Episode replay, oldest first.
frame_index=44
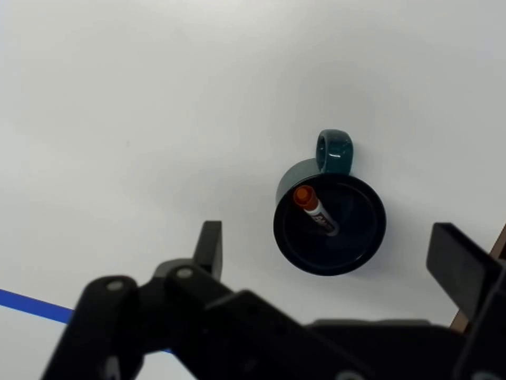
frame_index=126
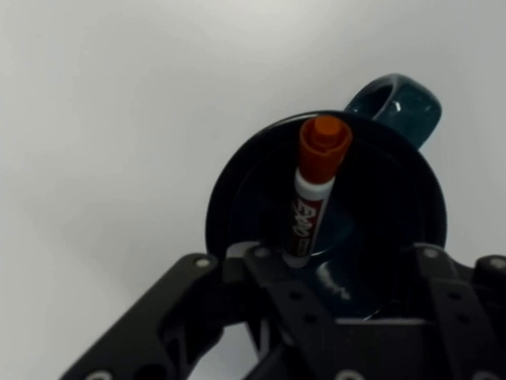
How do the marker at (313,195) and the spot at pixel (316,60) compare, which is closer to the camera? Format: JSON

{"estimate": "marker at (313,195)"}

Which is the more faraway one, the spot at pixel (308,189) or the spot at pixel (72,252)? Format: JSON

{"estimate": "spot at pixel (72,252)"}

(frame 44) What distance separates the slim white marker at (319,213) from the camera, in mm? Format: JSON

{"estimate_mm": 363}

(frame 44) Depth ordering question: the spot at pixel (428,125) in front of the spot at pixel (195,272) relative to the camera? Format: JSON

{"estimate": false}

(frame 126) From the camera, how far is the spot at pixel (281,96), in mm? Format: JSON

{"estimate_mm": 239}

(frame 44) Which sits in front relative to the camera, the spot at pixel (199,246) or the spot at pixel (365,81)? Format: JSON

{"estimate": "spot at pixel (199,246)"}

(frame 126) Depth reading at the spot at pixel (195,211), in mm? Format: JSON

{"estimate_mm": 251}

